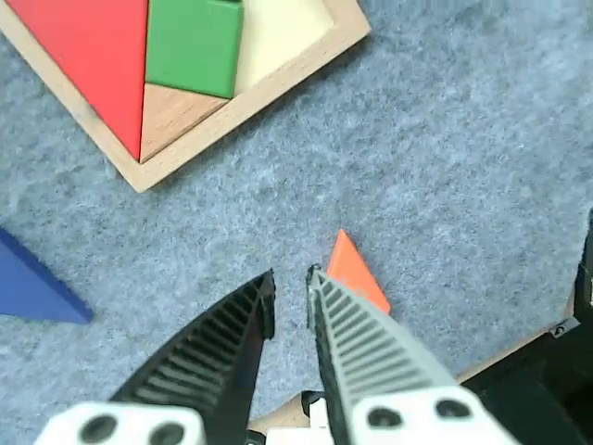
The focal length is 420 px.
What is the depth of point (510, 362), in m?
0.223
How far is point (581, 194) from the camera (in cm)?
19.1
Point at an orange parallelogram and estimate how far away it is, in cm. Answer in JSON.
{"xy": [357, 273], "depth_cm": 19.9}
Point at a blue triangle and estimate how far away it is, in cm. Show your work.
Position in the image: (32, 288)
Endpoints: (7, 314), (48, 270)
Apparent size = √((48 − 7)² + (314 − 270)²) = 60 px
Real size ≈ 3.2 cm
Depth = focal length × real size / apparent size = 420 × 3.2 / 60 = 22.4 cm
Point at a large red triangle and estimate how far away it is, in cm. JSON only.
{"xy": [97, 65], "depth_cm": 16.8}
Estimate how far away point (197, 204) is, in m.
0.199
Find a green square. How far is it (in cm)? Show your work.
Position in the image: (193, 47)
Endpoints: (147, 43), (237, 49)
Apparent size = √((237 − 147)² + (49 − 43)²) = 90 px
Real size ≈ 3.5 cm
Depth = focal length × real size / apparent size = 420 × 3.5 / 90 = 16.3 cm
